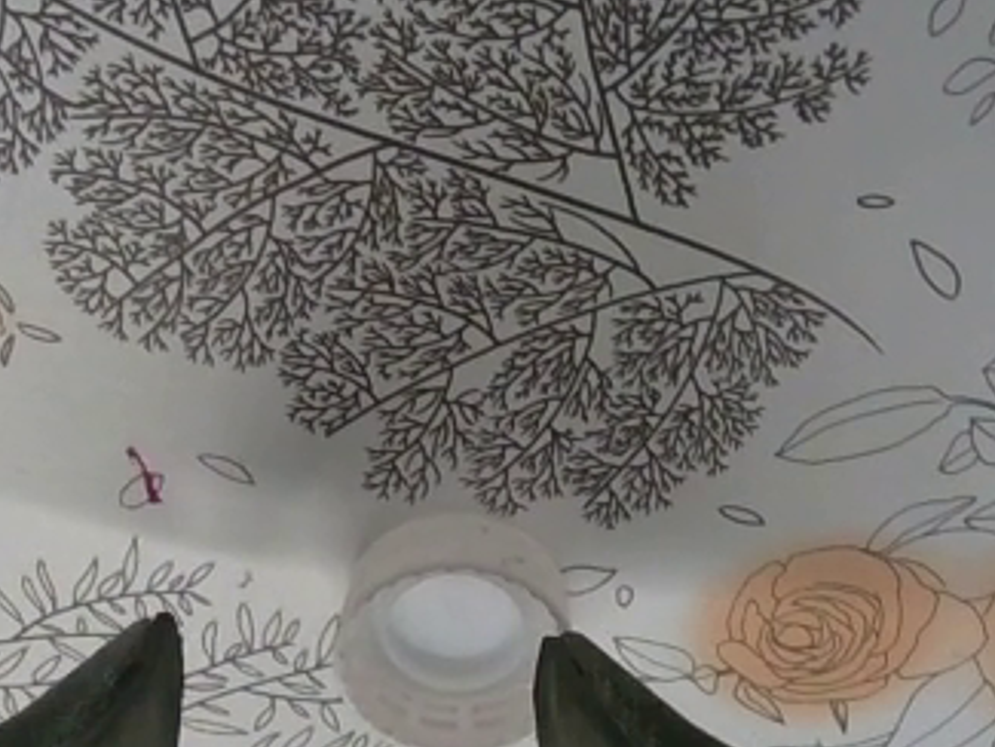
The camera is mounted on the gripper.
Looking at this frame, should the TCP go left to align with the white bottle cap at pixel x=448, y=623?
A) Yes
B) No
B)
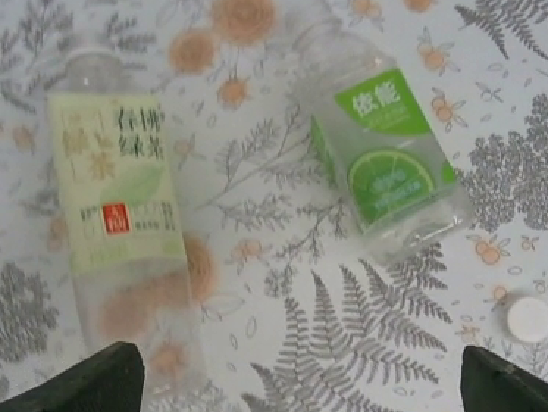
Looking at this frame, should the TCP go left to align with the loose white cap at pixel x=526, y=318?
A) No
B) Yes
A)
